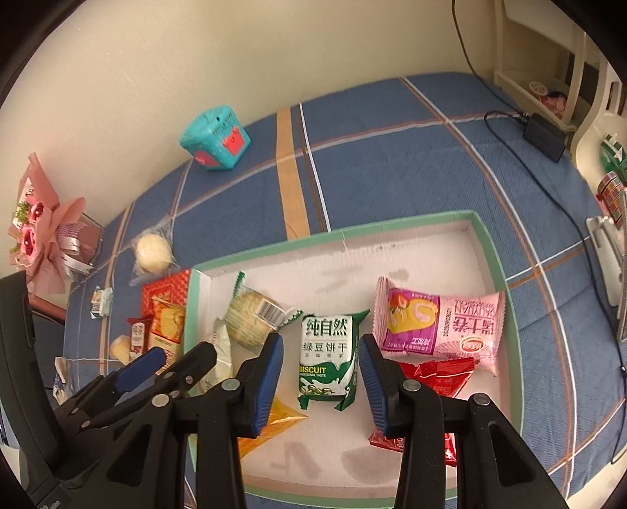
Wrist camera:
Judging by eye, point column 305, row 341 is 18.1 centimeters from the camera.
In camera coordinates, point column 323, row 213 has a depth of 24.6 centimeters.
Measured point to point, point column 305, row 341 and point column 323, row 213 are 13.3 centimeters apart.
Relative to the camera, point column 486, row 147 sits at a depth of 21.6 centimeters.
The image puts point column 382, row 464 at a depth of 14.9 centimeters.
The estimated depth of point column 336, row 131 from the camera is 28.9 centimeters.
